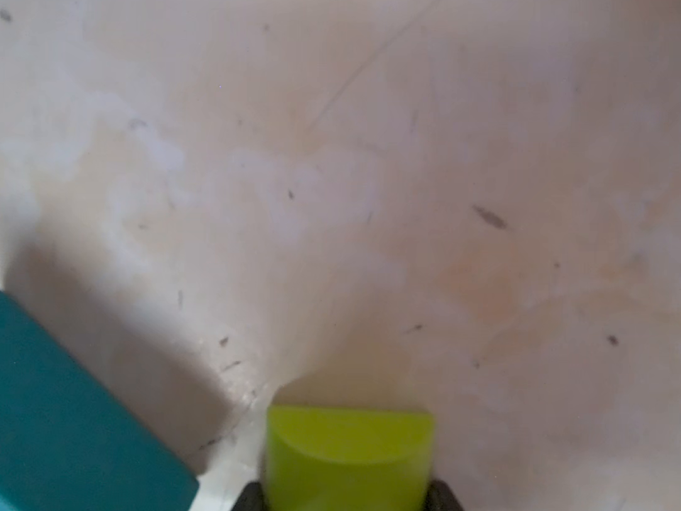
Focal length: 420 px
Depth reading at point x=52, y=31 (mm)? 76 millimeters or so.
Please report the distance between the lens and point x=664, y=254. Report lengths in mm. Point x=664, y=254 sits about 83 millimeters away.
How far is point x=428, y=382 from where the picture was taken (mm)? Close to 90 millimeters.
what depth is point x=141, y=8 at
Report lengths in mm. It's roughly 75 millimeters from the lens.
